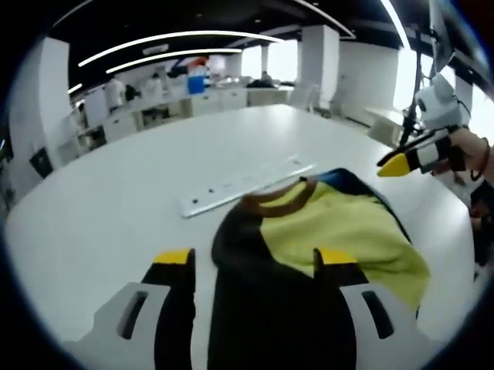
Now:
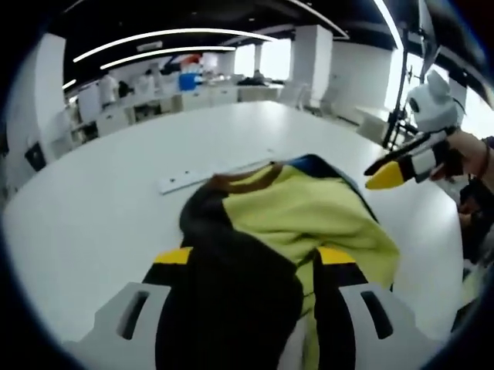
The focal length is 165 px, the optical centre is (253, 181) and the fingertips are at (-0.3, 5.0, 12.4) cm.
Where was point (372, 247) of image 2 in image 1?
[405, 269]
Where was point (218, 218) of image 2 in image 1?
[254, 248]
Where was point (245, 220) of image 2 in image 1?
[286, 250]
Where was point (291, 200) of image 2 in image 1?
[329, 223]
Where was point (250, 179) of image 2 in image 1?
[283, 199]
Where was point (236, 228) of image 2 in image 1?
[278, 260]
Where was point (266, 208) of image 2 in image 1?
[307, 234]
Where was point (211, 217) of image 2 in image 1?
[246, 247]
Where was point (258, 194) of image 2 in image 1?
[297, 218]
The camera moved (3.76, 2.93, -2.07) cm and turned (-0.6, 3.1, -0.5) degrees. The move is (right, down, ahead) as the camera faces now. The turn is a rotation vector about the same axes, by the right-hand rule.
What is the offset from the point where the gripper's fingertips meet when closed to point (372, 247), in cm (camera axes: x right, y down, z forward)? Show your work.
In image 1: (405, 269)
Lens distortion: too large to triangulate
Depth by eye ≈ 13.3 cm
Right of the camera ≈ 12.9 cm
Down from the camera ≈ 7.1 cm
From the fingertips = (right, down, depth) - fingertips = (12.9, 7.1, 13.3) - (-0.3, 5.0, 12.4) = (13.2, 2.1, 0.9) cm
Between the fingers? no
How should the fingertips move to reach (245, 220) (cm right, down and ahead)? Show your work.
In image 1: (286, 250)
Lens distortion: too large to triangulate
Depth by eye ≈ 20.0 cm
Right of the camera = (x - centre x) * depth / focal length = (245 - 253) * 20.0 / 165 = -1.0 cm
Down from the camera = (y - centre y) * depth / focal length = (220 - 181) * 20.0 / 165 = 4.7 cm
From the fingertips = (right, down, depth) - fingertips = (-1.0, 4.7, 20.0) - (-0.3, 5.0, 12.4) = (-0.7, -0.3, 7.6) cm
Between the fingers? no
